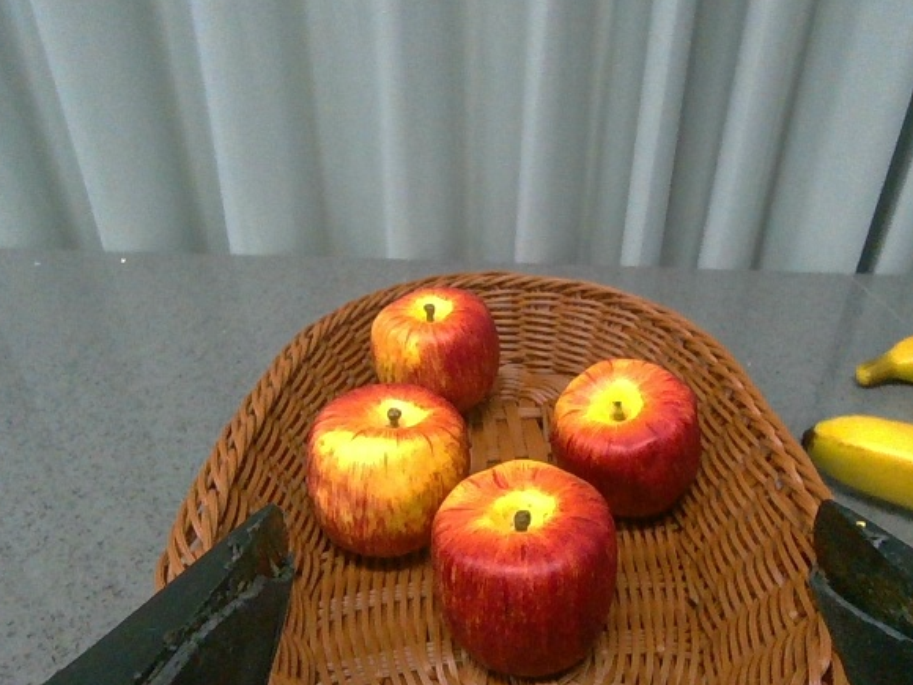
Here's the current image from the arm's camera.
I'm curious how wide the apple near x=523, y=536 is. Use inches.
2.4in
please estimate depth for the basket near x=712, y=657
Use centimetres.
22.9cm
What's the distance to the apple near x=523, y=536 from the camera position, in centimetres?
20.5cm
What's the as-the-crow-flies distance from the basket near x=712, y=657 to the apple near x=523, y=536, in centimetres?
9.1cm
